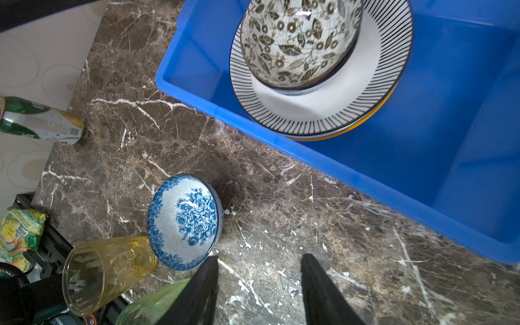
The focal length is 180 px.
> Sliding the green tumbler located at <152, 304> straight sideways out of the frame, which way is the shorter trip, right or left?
left
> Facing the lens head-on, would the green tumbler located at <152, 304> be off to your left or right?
right
